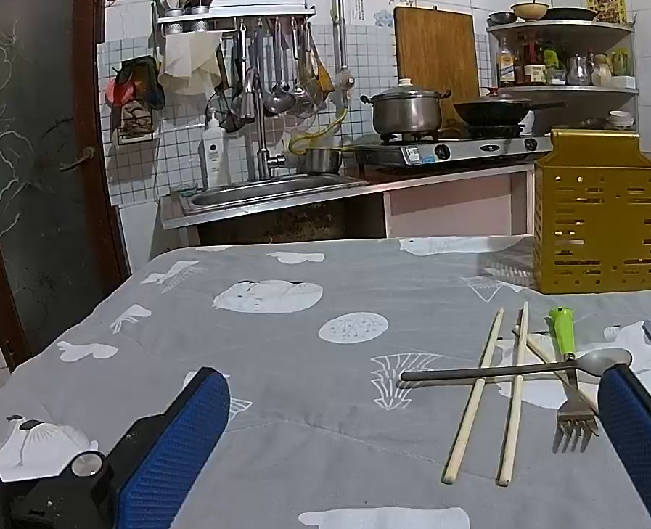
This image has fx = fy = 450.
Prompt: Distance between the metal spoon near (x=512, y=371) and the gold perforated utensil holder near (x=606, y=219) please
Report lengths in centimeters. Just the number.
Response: 20.5

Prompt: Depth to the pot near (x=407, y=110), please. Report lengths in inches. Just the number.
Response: 56.5

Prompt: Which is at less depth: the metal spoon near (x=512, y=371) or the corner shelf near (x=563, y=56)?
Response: metal spoon

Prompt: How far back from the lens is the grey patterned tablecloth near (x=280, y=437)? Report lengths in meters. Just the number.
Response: 0.265

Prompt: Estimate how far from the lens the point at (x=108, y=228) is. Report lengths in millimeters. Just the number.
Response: 1542

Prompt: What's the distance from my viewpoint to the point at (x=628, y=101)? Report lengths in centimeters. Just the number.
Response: 174.3

